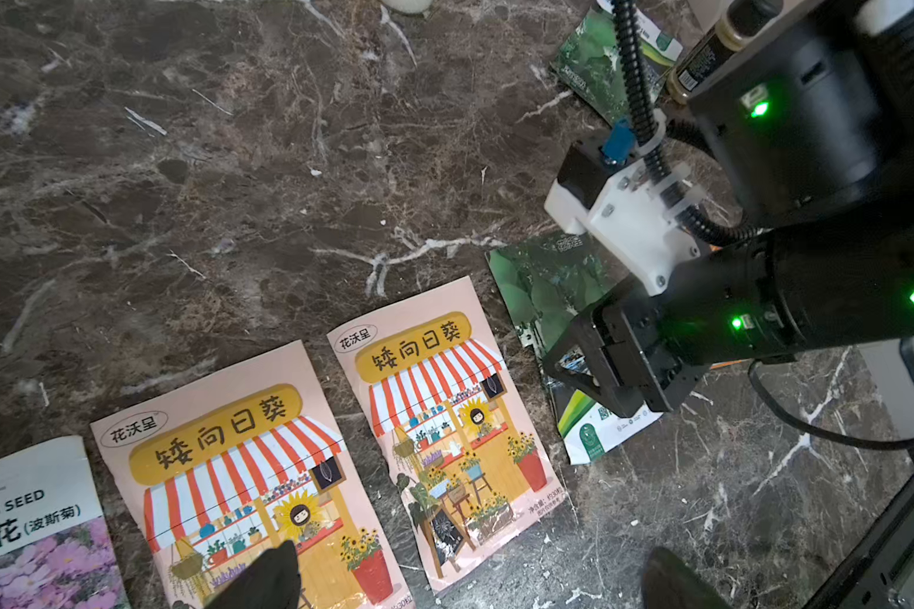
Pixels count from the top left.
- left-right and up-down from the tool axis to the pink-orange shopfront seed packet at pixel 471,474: right 0.5 centimeters / down 10.6 centimeters
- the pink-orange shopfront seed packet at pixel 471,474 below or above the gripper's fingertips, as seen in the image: above
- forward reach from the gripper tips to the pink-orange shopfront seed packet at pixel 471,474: 14.3 centimeters
